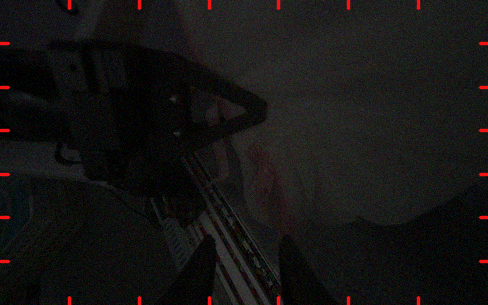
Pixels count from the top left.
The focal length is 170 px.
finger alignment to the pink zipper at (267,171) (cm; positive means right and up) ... [1.6, 1.3]
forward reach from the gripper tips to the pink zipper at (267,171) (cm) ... 5.0
